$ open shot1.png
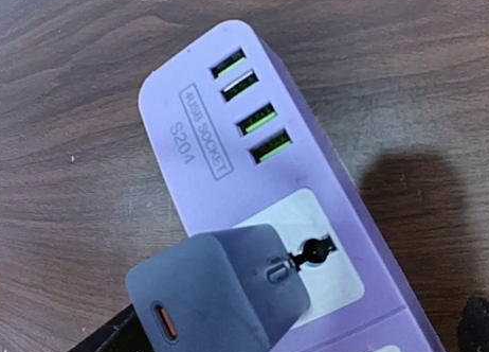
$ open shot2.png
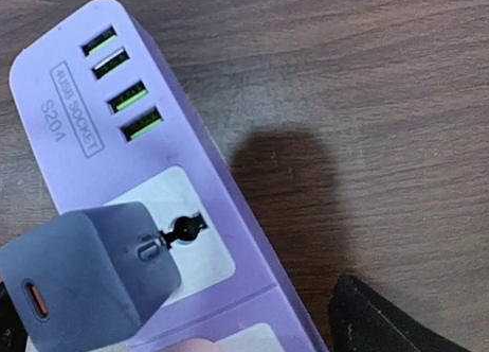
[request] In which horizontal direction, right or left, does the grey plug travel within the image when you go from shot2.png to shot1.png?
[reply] right
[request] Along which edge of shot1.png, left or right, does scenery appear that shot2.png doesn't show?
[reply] left
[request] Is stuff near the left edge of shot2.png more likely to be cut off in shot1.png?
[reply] no
